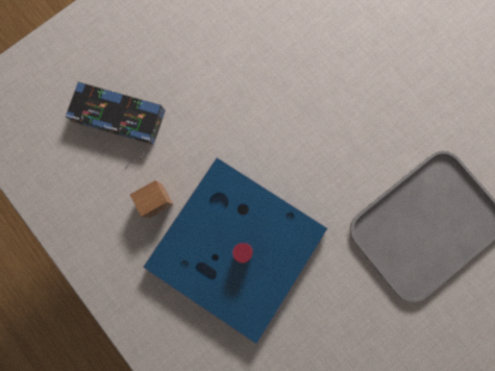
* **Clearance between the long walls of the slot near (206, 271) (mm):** 18
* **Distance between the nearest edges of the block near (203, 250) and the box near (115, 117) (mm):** 102
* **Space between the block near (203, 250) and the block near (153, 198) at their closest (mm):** 20
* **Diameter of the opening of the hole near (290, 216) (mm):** 13
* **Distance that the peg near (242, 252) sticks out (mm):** 40
